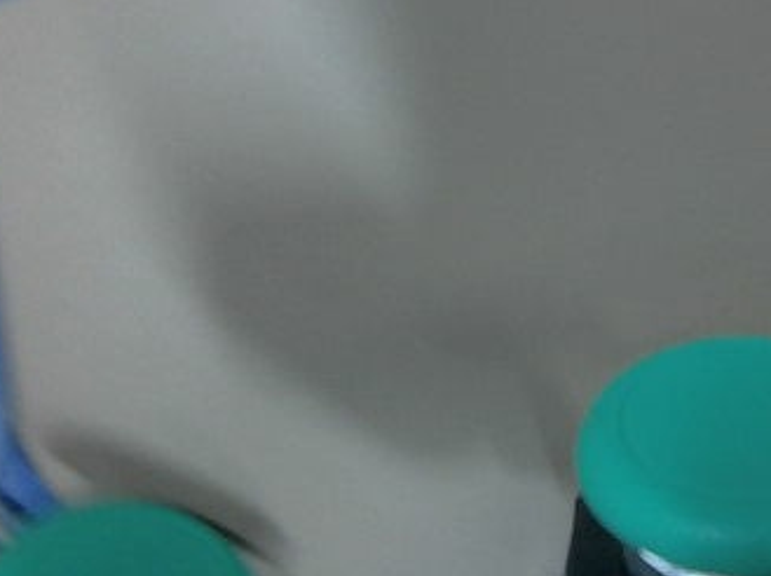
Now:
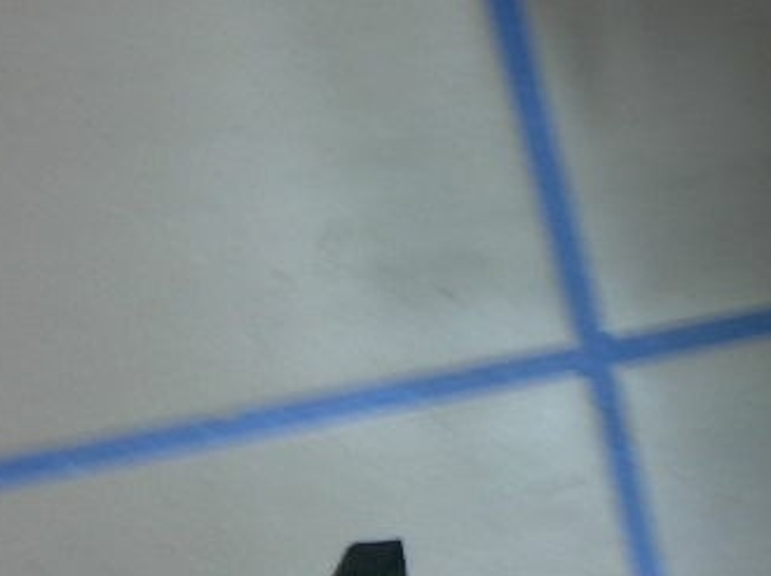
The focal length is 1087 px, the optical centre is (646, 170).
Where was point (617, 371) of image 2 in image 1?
out of view
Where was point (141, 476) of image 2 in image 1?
out of view
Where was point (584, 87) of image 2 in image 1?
out of view
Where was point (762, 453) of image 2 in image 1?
out of view
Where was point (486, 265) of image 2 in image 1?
out of view
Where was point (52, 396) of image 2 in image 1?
out of view
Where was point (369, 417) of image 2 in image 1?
out of view
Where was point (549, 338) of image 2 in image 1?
out of view
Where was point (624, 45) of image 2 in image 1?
out of view
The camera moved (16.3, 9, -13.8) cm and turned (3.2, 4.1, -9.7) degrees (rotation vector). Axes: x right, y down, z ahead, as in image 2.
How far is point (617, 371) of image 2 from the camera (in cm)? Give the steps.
In image 1: out of view, so can't triangulate
Depth by eye ≈ 34.5 cm
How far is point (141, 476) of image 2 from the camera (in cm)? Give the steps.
In image 1: out of view, so can't triangulate
Depth by eye ≈ 34.5 cm
